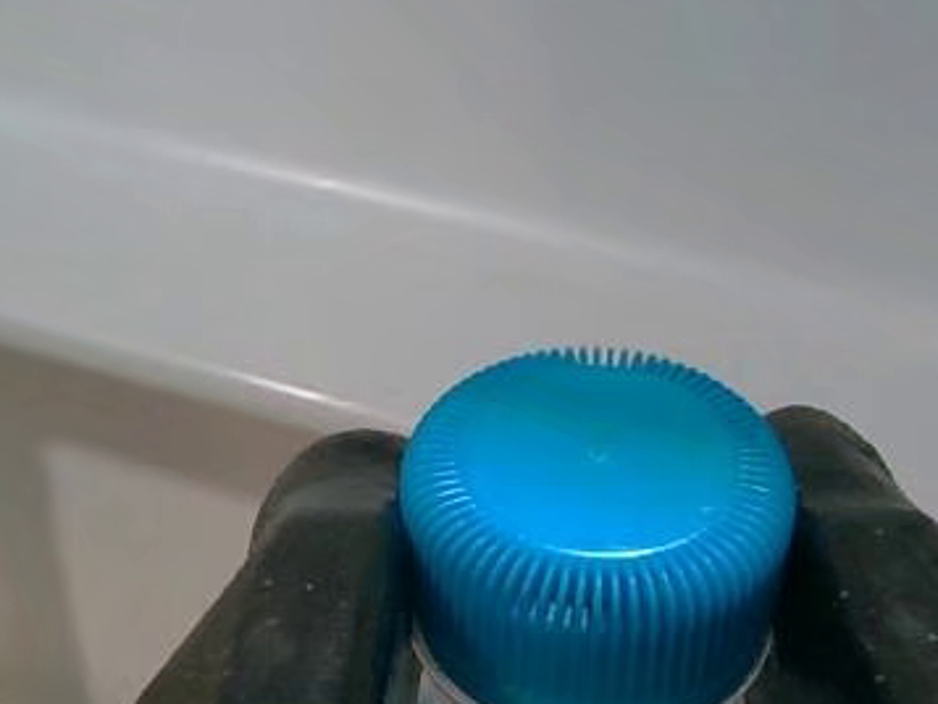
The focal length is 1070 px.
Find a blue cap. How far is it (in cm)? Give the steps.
Position in the image: (597, 500)
Edges: (413, 545), (786, 545)
Size in pixels = 786 − 413 = 373 px
Physical size ≈ 2.7 cm
Depth = focal length × physical size / size in pixels = 1070 × 2.7 / 373 = 7.7 cm
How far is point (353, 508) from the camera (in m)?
0.077
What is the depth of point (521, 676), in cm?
7.6
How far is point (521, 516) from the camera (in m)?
0.076
